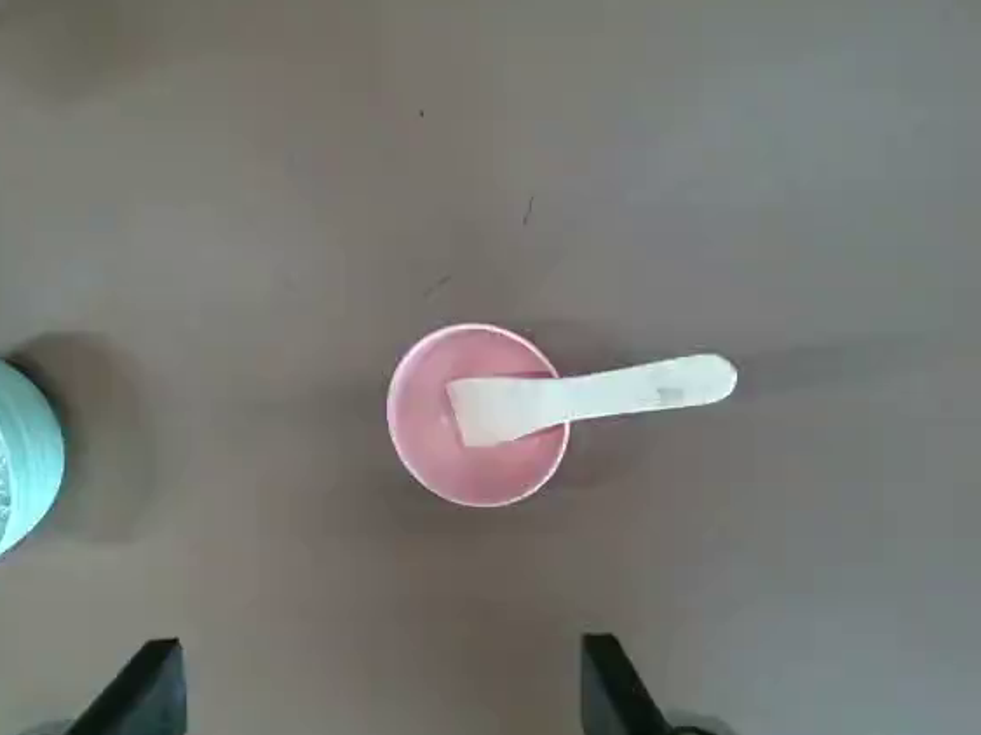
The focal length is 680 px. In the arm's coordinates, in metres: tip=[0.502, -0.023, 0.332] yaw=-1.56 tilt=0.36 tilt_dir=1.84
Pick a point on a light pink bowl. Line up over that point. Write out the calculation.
Light pink bowl: at (499, 476)
Spot straight below the gripper: (566, 404)
Gap right in the picture ≈ -0.047 m
Gap up in the picture ≈ -0.057 m
Picture right, in the arm's axes = (cos(yaw), sin(yaw)) = (cos(-1.56), sin(-1.56)) = (0.011, -1.000)
Picture up, in the arm's axes = (-sin(yaw), cos(yaw)) = (1.000, 0.011)
Move = gap right × picture right + gap up × picture up = -0.047 × (0.011, -1.000) + (-0.057) × (1.000, 0.011) = (-0.058, 0.046) m
Target = tip + move = (0.502, -0.023) + (-0.058, 0.046) = (0.444, 0.023) m
Length of the move = √((-0.058)² + 0.046²) = 0.074 m
Lined up to begin with (within 0.02 m)? 0.074 ≥ 0.02, so no
